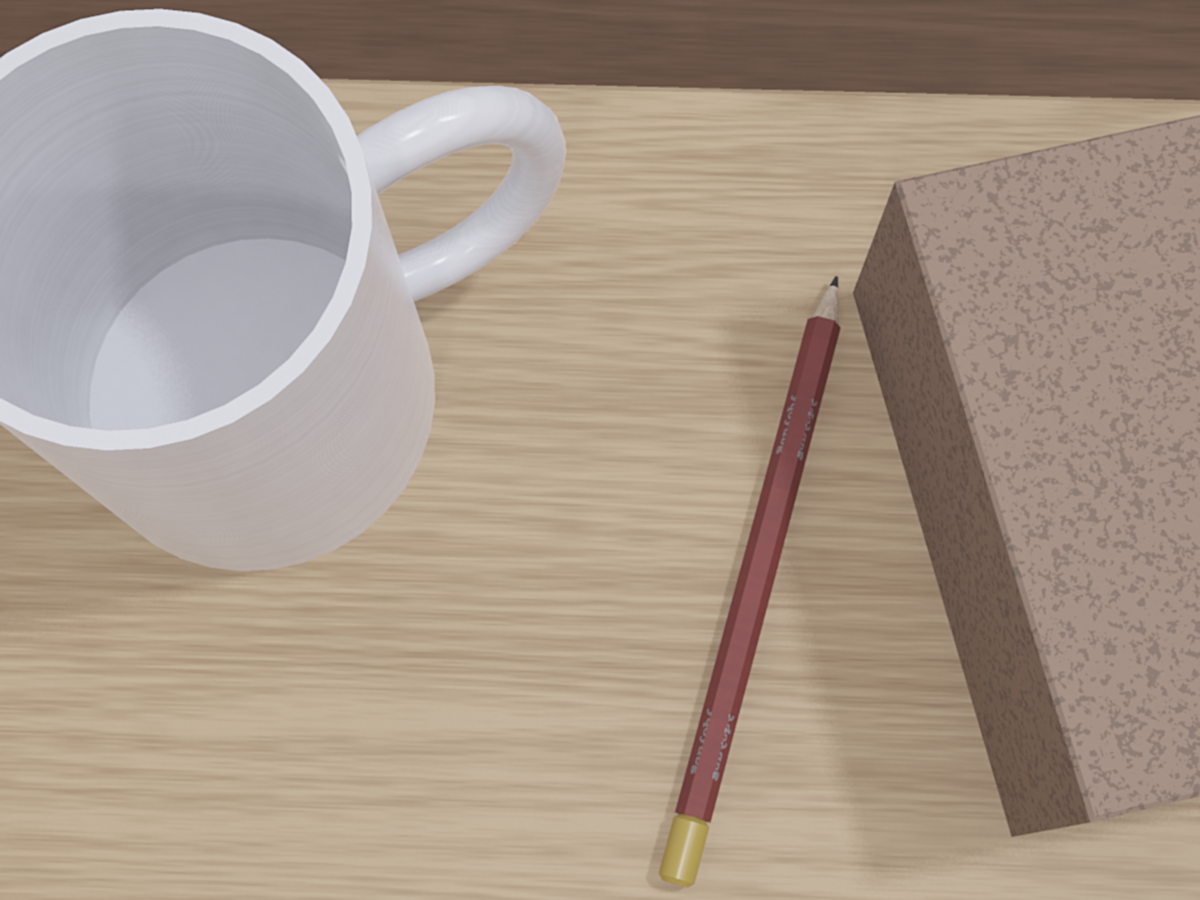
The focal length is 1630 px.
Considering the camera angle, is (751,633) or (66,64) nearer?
(66,64)

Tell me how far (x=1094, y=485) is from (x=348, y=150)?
0.136 metres

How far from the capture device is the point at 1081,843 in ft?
1.036

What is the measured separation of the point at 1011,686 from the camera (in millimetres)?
291

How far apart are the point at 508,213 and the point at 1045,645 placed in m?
0.128

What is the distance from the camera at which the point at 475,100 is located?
0.274 metres

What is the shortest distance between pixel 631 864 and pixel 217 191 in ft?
0.508

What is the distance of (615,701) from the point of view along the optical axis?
0.324m

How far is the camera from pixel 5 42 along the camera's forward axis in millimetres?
1356

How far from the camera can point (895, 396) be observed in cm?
32.9

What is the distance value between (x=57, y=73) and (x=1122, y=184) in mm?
185

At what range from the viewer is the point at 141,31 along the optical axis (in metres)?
0.265

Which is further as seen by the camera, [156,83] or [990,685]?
[990,685]

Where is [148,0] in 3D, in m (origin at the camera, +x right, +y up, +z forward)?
(-0.377, 0.375, 1.365)

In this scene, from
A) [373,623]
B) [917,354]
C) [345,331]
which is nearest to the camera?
[345,331]

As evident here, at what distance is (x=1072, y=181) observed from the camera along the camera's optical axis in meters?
0.292

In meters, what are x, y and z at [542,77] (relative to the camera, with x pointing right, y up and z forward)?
(-0.047, 0.306, 1.341)
